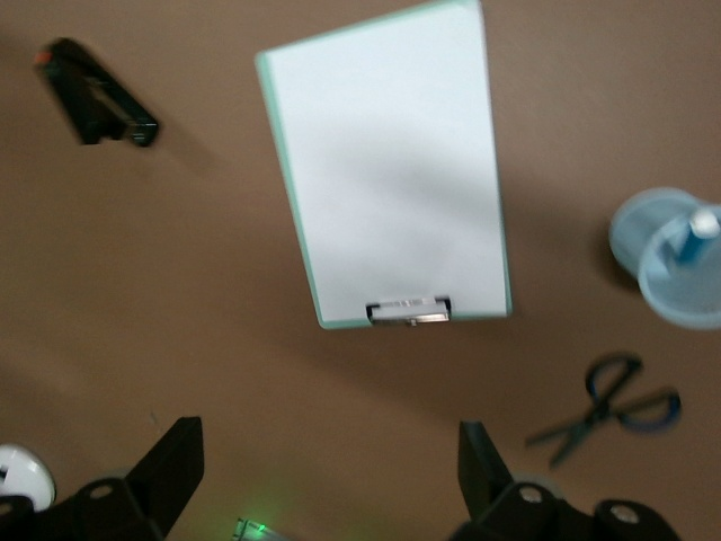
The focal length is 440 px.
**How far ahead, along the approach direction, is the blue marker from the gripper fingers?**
0.135 metres

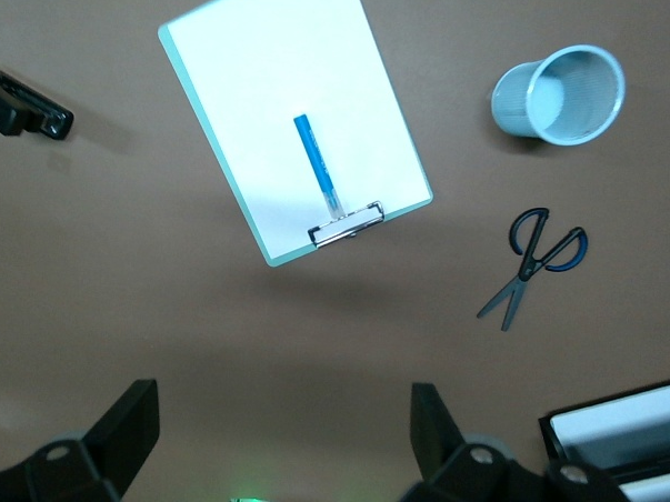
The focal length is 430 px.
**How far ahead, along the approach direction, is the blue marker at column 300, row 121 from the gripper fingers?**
0.354 metres

